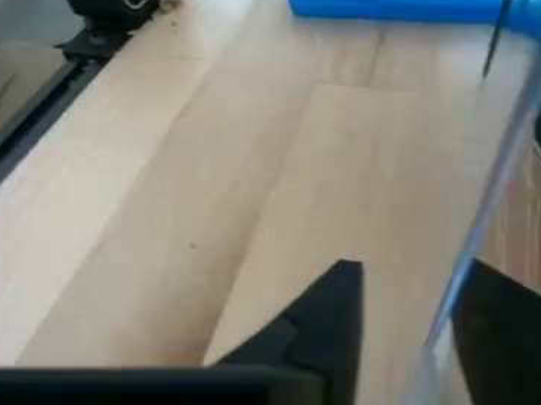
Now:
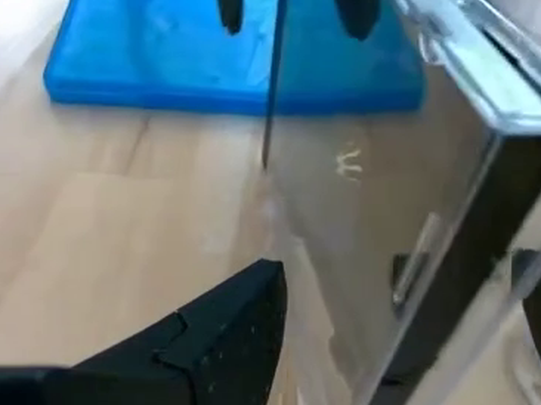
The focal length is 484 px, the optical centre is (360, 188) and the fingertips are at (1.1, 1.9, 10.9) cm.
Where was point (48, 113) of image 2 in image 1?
[292, 27]
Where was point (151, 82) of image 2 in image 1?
out of view
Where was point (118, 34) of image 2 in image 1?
out of view
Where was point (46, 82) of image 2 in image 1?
out of view
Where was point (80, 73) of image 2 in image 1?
out of view
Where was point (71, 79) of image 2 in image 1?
out of view
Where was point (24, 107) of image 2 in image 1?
[271, 22]
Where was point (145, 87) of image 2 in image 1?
out of view
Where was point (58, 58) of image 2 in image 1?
out of view
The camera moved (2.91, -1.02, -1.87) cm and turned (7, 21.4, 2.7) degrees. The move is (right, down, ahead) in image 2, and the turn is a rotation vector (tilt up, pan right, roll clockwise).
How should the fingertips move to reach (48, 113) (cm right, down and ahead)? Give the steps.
Match in image 1: (292, 27)
Lens distortion: small, but the shift is too small to rely on once the turn is undone
Depth by eye ≈ 22.1 cm
Right of the camera ≈ -14.4 cm
Down from the camera ≈ -3.5 cm
From the fingertips = (right, down, depth) - fingertips = (-14.4, -3.5, 22.1) - (1.1, 1.9, 10.9) = (-15.5, -5.4, 11.2) cm
Would closing now pinch that exact spot? no
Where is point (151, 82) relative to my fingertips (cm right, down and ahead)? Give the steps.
Match in image 1: out of view, so can't triangulate
Depth by eye ≈ 23.6 cm
Right of the camera = (x - centre x) * depth / focal length = (151 - 360) * 23.6 / 484 = -10.2 cm
Down from the camera = (y - centre y) * depth / focal length = (82 - 188) * 23.6 / 484 = -5.2 cm
From the fingertips = (right, down, depth) - fingertips = (-10.2, -5.2, 23.6) - (1.1, 1.9, 10.9) = (-11.3, -7.1, 12.7) cm
Would closing now pinch that exact spot? no
